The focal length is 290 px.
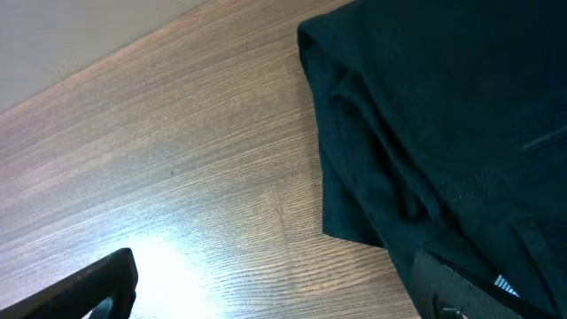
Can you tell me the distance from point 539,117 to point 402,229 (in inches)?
4.14

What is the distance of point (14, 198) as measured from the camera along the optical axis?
392 millimetres

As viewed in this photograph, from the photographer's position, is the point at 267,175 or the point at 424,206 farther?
the point at 267,175

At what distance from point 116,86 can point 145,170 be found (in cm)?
14.8

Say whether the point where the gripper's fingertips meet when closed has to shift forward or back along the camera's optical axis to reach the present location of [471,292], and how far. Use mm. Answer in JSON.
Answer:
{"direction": "back", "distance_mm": 27}

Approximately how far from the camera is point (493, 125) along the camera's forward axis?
0.578 ft

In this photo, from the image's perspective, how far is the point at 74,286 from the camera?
6.6 cm

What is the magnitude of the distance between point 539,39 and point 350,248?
19.6 cm

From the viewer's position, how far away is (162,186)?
0.317m

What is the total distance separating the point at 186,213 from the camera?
29.6 centimetres

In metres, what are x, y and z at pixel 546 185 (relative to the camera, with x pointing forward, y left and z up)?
(0.159, -0.148, -0.015)

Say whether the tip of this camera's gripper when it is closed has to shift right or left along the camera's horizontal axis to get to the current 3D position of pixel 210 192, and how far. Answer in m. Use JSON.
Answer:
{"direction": "left", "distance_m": 0.072}

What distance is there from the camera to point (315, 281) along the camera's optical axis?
236 millimetres

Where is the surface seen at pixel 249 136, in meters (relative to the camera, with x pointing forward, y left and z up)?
(0.300, 0.033, 0.023)

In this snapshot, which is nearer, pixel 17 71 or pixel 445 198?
pixel 445 198

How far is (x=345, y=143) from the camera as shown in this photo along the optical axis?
0.731 feet

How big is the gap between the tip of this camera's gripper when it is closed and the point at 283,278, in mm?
165

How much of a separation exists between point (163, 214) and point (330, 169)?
186 millimetres

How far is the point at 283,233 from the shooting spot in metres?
0.257

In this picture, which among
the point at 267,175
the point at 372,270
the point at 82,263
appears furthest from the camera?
the point at 82,263

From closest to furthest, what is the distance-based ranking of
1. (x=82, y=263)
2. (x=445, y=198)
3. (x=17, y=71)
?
1. (x=445, y=198)
2. (x=82, y=263)
3. (x=17, y=71)

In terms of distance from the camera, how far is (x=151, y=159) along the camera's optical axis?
1.095 feet

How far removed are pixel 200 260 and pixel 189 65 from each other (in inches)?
9.28

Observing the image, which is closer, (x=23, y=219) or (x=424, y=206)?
(x=424, y=206)

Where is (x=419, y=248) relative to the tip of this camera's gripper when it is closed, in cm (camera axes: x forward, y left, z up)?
(8.0, -8.5, -2.0)

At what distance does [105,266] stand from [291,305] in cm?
19.2

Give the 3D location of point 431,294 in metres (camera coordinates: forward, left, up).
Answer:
(0.085, -0.045, -0.041)
